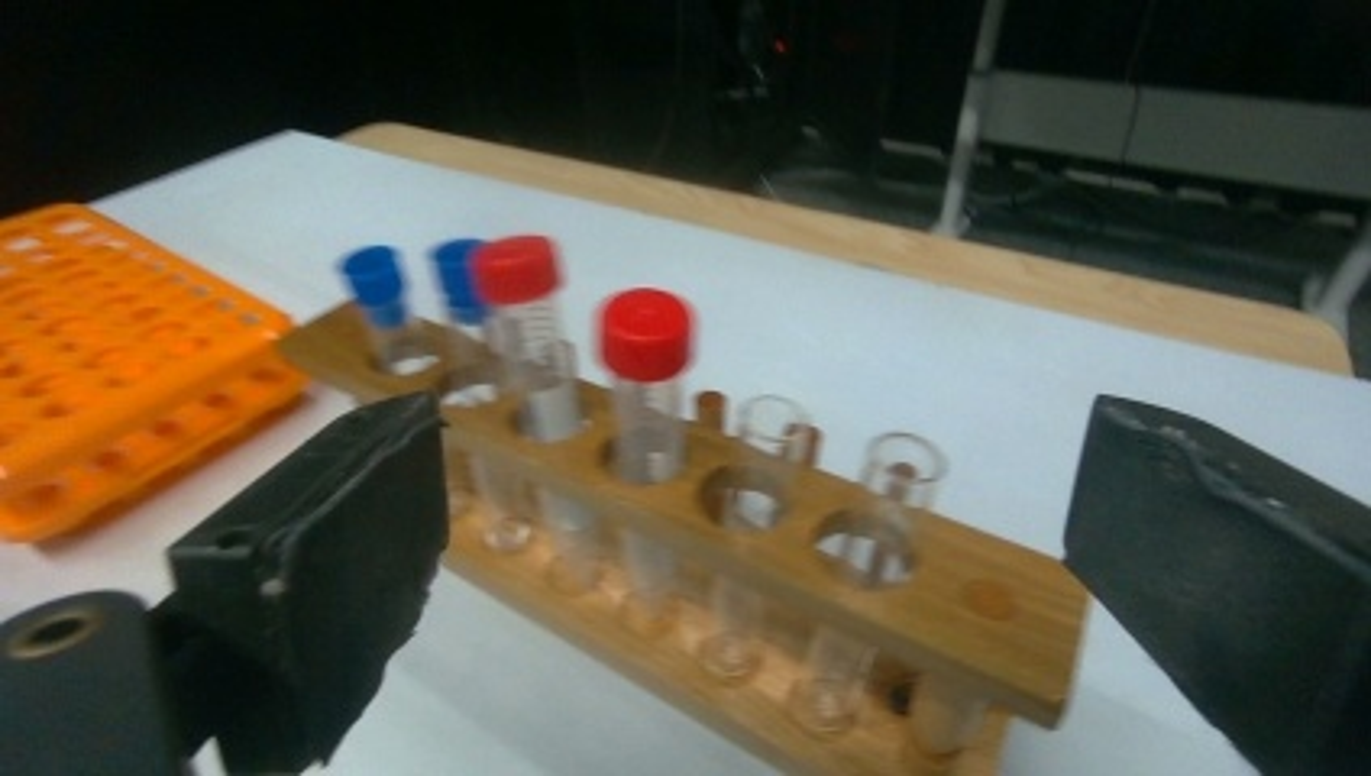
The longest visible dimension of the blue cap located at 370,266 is 2 cm.
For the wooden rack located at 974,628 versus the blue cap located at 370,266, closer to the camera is the wooden rack.
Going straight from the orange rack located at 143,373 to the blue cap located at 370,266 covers 17 cm.
